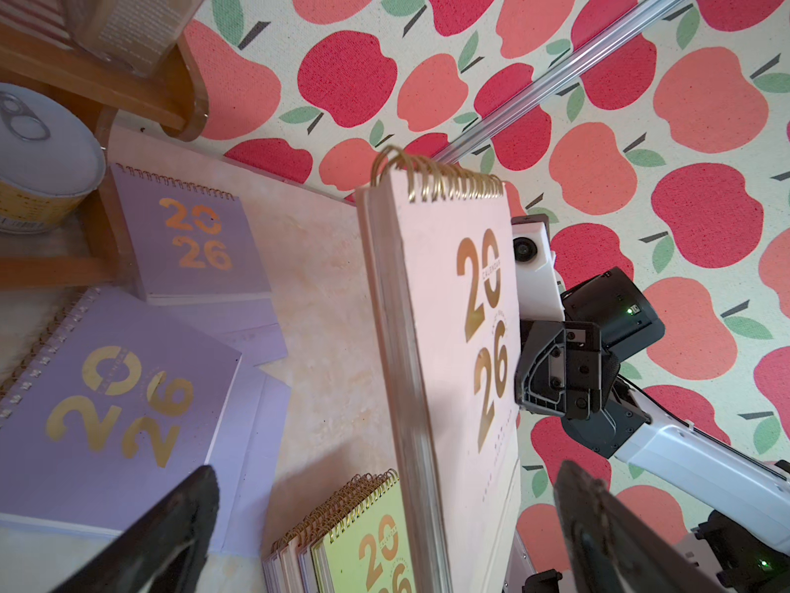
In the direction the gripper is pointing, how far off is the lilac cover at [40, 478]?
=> approx. 7.3 centimetres
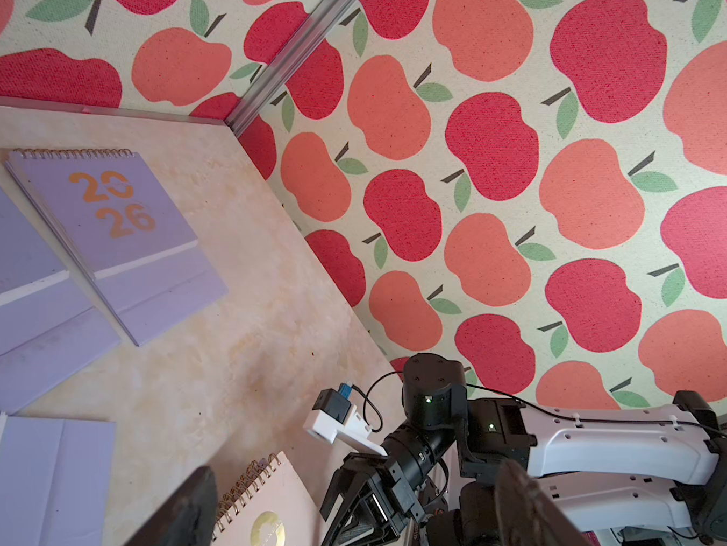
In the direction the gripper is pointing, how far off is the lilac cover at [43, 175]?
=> approx. 30.2 centimetres
